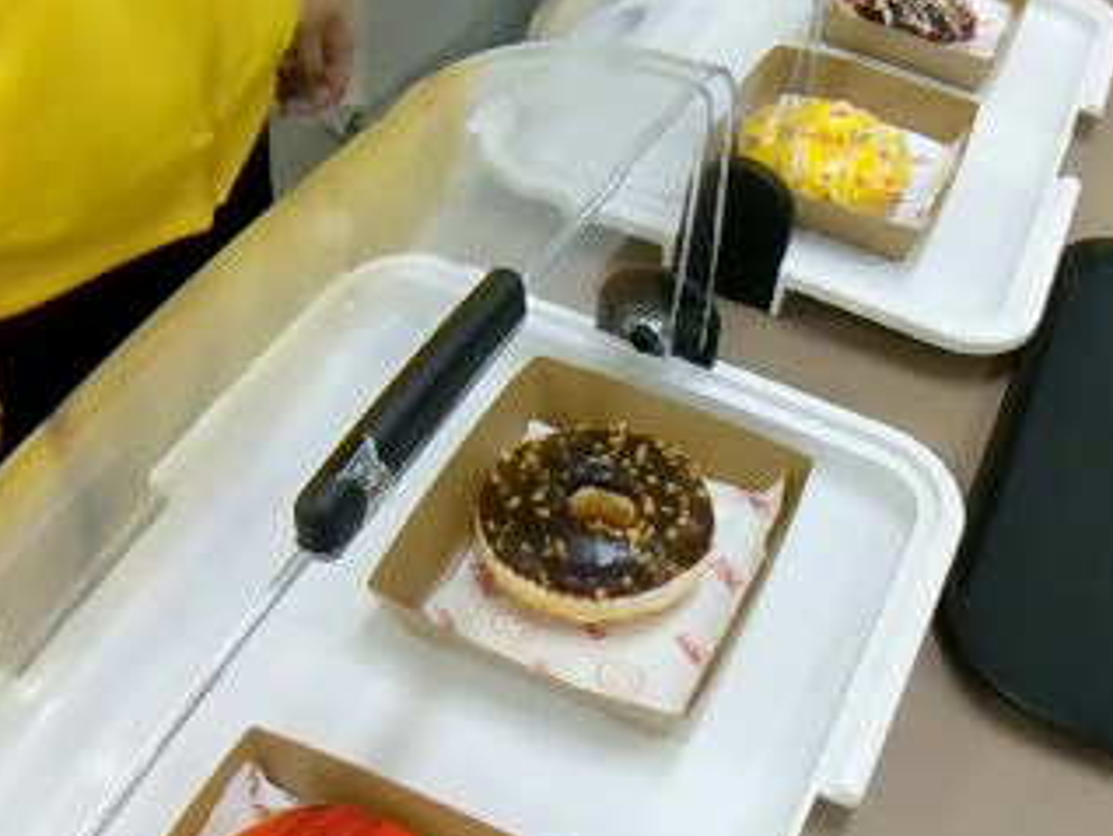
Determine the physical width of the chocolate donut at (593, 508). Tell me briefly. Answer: It measures about 0.091 metres.
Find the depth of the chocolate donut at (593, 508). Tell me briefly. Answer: 0.500 metres, roughly.
